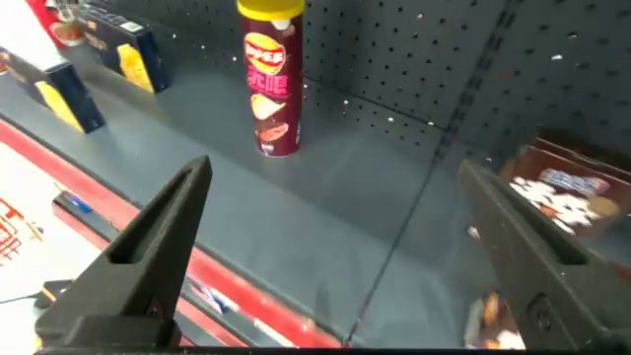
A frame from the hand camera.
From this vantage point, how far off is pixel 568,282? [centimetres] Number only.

7.3

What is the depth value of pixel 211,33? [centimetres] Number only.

56.8

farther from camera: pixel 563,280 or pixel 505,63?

pixel 505,63

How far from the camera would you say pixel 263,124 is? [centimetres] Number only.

43.6

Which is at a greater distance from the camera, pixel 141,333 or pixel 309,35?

pixel 309,35

